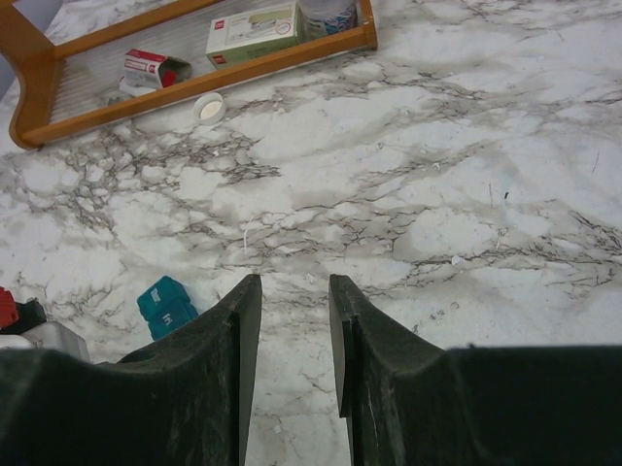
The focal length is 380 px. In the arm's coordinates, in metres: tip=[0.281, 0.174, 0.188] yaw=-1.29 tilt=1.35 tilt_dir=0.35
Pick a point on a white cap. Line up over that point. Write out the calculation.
White cap: pixel (210, 107)
Where the gripper would land: (371, 352)
Offset right in the picture ≈ -0.168 m
Offset up in the picture ≈ 0.294 m
Picture right, in the arm's axes = (cos(yaw), sin(yaw)) = (cos(-1.29), sin(-1.29)) = (0.277, -0.961)
Picture up, in the arm's axes = (-sin(yaw), cos(yaw)) = (0.961, 0.277)
Move = offset right × picture right + offset up × picture up = -0.168 × (0.277, -0.961) + 0.294 × (0.961, 0.277) = (0.236, 0.243) m
Target = tip + move = (0.281, 0.174) + (0.236, 0.243) = (0.517, 0.417) m
Distance to move = √(0.236² + 0.243²) = 0.339 m
Lined up before moving (within 0.02 m)? 0.339 ≥ 0.02, so no
